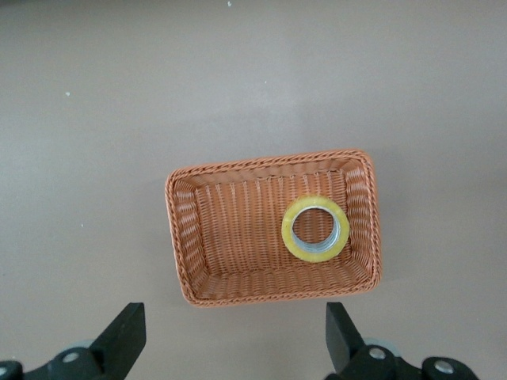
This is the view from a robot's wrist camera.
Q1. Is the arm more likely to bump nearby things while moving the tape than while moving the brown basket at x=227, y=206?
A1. No.

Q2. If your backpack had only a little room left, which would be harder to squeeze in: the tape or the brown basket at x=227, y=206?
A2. The brown basket.

